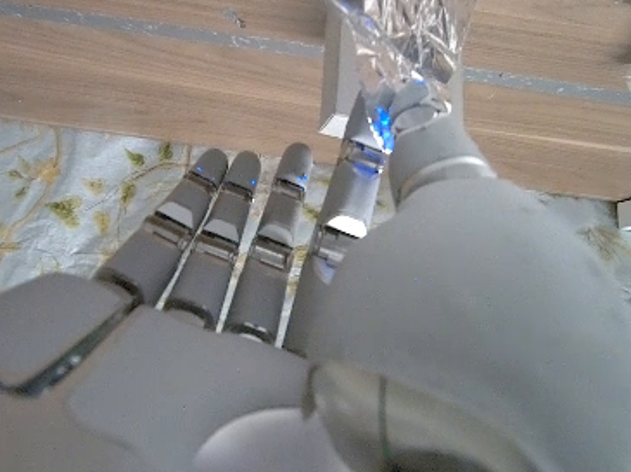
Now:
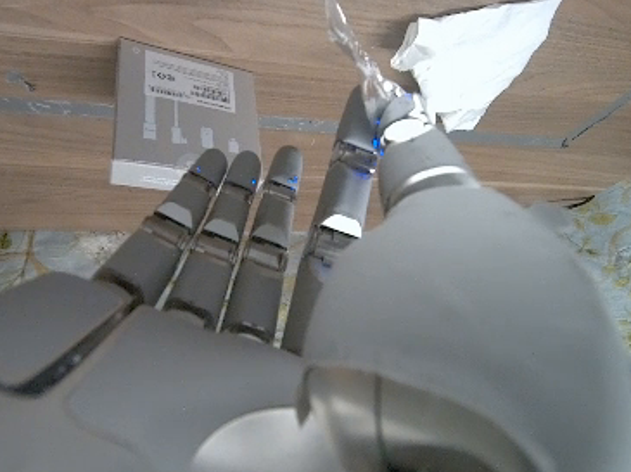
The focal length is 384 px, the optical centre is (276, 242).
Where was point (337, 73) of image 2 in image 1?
[556, 28]
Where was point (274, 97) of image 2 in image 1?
[472, 48]
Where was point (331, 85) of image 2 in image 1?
[542, 40]
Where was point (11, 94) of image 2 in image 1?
[220, 28]
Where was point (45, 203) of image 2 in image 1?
[210, 123]
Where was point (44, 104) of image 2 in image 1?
[245, 39]
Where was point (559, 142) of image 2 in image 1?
out of view
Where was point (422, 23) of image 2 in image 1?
out of view
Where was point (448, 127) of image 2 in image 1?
out of view
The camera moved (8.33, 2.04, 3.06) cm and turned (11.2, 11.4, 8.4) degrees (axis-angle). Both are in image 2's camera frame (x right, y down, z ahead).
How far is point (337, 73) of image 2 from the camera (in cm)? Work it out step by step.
In image 1: (556, 28)
Lens distortion: small, but non-square pixels can throw off triangulation
Depth by eye ≈ 34.4 cm
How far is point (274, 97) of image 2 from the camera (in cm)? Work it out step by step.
In image 1: (472, 48)
Lens distortion: small, but non-square pixels can throw off triangulation
Depth by eye ≈ 36.3 cm
